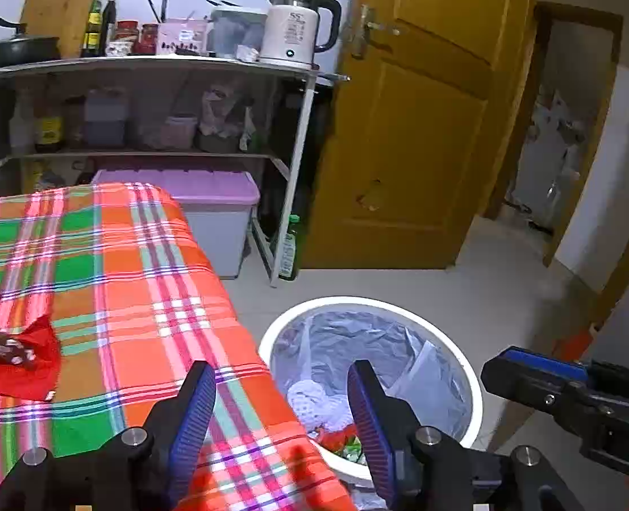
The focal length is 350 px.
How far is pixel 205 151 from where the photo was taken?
3.733 ft

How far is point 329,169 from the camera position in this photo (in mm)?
1162

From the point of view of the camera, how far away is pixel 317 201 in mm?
1209

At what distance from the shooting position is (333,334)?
0.442 meters

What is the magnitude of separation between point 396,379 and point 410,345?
0.177 ft

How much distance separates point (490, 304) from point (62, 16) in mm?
2102

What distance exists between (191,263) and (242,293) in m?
0.825

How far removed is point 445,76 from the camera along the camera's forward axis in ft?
3.626

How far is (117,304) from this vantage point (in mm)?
265

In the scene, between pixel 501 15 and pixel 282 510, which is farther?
pixel 501 15

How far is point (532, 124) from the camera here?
247.3cm

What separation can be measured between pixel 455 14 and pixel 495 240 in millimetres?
1697

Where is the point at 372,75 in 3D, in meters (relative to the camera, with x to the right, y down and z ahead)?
(0.198, -0.589, 1.027)

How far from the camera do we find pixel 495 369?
14.6cm

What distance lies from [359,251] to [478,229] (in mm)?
1415

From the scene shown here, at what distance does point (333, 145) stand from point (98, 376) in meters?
1.044

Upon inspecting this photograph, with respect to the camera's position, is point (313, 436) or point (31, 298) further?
point (313, 436)

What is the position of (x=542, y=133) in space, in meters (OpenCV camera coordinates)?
(2.116, -1.144, 2.573)

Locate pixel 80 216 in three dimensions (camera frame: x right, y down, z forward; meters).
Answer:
(-0.298, -0.055, 0.375)

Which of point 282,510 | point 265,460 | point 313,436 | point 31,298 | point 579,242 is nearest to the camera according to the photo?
point 282,510

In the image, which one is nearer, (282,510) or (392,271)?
(282,510)

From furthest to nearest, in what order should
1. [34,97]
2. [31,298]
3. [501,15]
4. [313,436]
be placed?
[501,15], [34,97], [313,436], [31,298]

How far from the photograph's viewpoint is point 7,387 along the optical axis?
16.0cm
